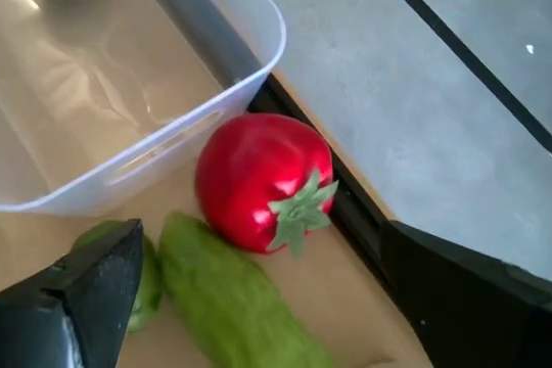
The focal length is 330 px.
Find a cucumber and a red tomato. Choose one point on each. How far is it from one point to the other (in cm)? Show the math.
Cucumber: at (246, 330), depth ≈ 14.5 cm
Red tomato: at (265, 185), depth ≈ 14.3 cm
Difference across the image ≈ 6.4 cm
Depth difference = 14.5 - 14.3 = 0.2 cm
Distance = √(difference across the image² + depth difference²) = √(6.4² + 0.2²) = 6.4 cm
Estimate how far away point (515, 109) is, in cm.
121.0
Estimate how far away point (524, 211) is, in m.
1.131
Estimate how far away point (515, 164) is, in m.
1.164
